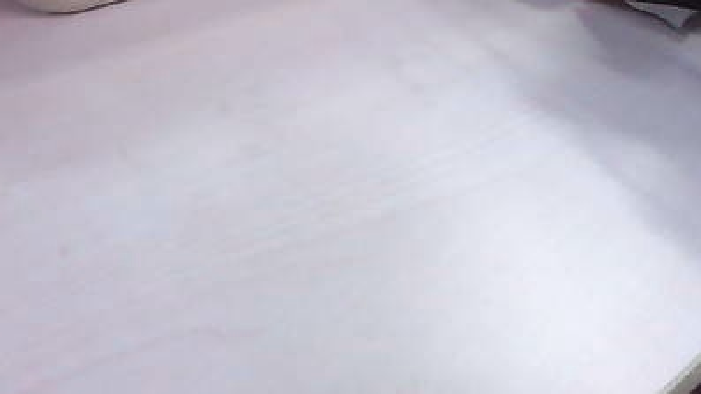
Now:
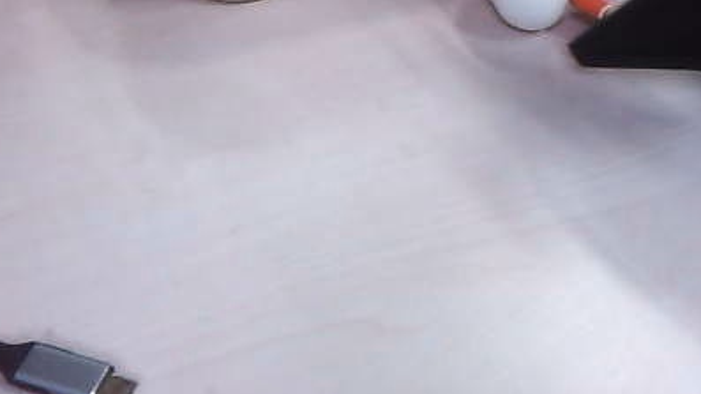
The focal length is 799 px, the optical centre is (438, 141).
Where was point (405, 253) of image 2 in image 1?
[248, 255]
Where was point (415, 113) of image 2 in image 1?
[260, 113]
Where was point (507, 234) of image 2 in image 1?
[354, 225]
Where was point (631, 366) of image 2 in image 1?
[476, 343]
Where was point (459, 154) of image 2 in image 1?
[306, 150]
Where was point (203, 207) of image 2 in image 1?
[31, 229]
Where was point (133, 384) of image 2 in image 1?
out of view
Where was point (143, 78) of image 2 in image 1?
out of view
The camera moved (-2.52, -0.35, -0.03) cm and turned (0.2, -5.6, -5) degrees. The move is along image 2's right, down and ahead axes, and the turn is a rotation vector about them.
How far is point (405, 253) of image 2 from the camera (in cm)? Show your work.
In image 1: (248, 255)
Lens distortion: small
With the camera's turn undone = (248, 255) rotated by (-0.2, 5.6, 5) degrees = (320, 242)
Parallax in x = 320 - 405 = -85 px
Pixels from centre = 320 - 438 = -118 px
Depth = (focal length * move right - pixels from centre * move ahead) / parallax = (799 * (-2.52) - (-118) * (-0.03)) / (-85) = (-2013.48 - 3.54) / (-85) = -2017.02 / (-85) = 23.7 cm
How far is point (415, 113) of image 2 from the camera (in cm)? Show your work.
In image 1: (260, 113)
Lens distortion: small
With the camera's turn undone = (260, 113) rotated by (-0.2, 5.6, 5) degrees = (343, 104)
Parallax in x = 343 - 415 = -72 px
Pixels from centre = 343 - 438 = -95 px
Depth = (focal length * move right - pixels from centre * move ahead) / parallax = (799 * (-2.52) - (-95) * (-0.03)) / (-72) = (-2013.48 - 2.85) / (-72) = -2016.33 / (-72) = 28.0 cm
